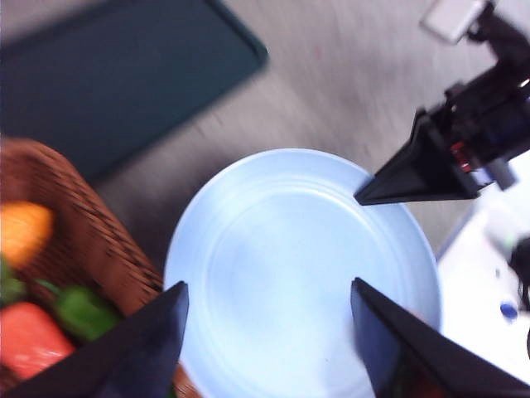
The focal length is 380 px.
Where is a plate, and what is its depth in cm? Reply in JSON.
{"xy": [273, 240], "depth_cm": 28.4}
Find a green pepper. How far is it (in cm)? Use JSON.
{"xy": [85, 315], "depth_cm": 26.0}
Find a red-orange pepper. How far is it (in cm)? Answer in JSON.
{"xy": [34, 343], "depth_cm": 24.3}
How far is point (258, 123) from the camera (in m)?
0.411
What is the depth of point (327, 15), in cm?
50.3
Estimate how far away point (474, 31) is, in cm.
25.2
